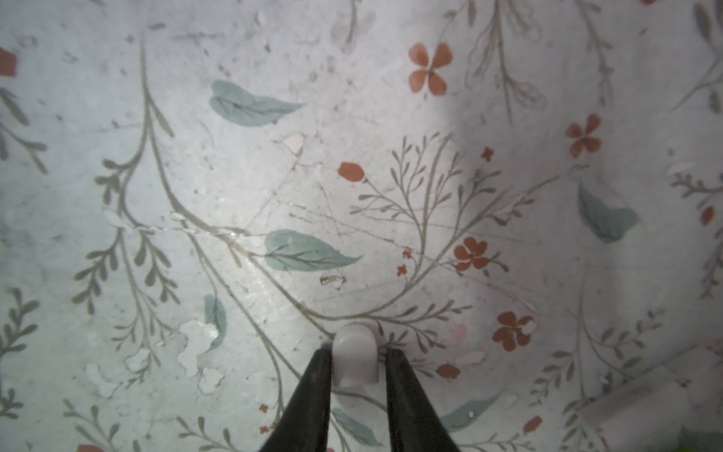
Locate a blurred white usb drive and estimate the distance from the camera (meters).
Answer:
(356,356), 0.090 meters

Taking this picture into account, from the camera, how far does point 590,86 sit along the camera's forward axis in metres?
0.077

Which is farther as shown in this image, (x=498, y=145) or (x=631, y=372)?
(x=631, y=372)

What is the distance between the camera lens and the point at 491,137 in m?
0.080

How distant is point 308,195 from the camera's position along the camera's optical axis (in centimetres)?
8.1

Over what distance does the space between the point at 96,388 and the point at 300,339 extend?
7.9 cm

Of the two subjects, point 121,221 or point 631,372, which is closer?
point 121,221

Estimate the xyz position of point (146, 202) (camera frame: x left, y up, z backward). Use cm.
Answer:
(6.7, 0.6, -7.9)

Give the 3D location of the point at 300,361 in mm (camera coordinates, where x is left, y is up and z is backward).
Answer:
(22, -50, -97)

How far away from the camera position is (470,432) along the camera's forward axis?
0.360ft

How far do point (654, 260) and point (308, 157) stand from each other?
0.130m

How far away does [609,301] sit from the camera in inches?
3.81

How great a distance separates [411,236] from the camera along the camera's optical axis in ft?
0.283

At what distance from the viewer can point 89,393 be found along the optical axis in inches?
3.76

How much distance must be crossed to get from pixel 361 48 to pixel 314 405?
9.3 cm

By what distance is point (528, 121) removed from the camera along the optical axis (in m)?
0.079

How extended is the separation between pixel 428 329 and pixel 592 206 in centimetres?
7.0
